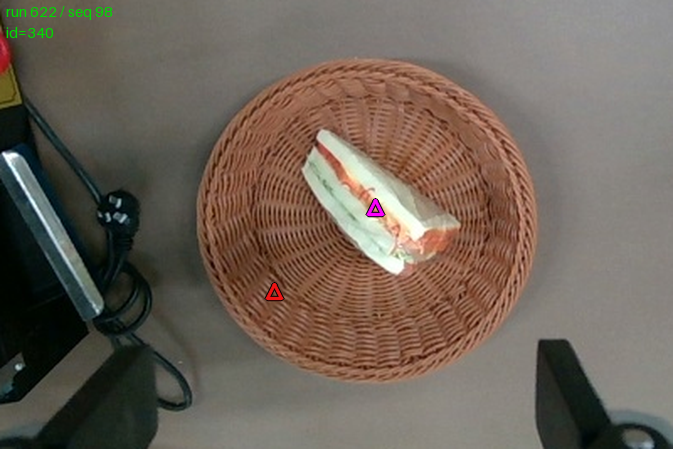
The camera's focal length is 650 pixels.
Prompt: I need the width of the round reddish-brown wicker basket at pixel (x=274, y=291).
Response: 28.9 cm

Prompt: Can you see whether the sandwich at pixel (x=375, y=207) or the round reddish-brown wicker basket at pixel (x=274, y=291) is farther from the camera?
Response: the round reddish-brown wicker basket

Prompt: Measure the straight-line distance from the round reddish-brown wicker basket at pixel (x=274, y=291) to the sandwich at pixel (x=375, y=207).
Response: 16.8 cm

